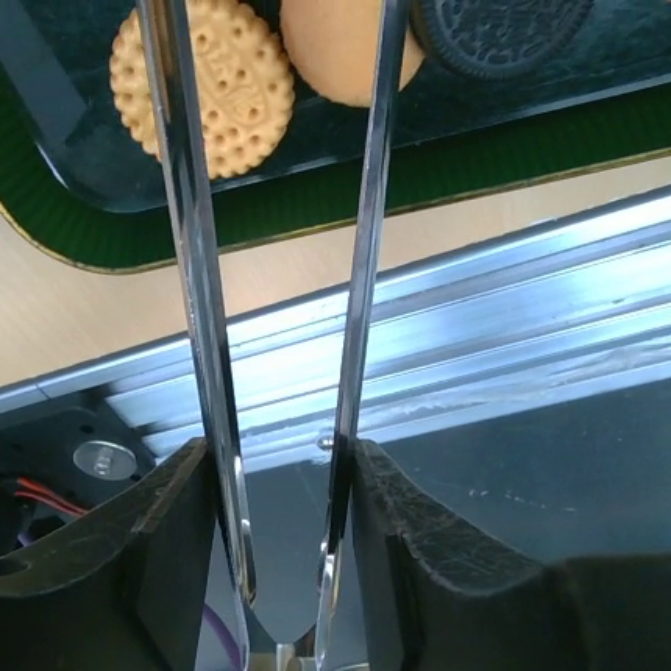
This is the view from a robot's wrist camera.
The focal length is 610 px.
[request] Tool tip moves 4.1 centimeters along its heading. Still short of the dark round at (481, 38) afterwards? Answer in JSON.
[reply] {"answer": true}
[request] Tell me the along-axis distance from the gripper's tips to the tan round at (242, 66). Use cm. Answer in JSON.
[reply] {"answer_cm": 7.6}
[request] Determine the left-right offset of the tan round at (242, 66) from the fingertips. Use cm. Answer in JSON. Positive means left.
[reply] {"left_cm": 1.0}
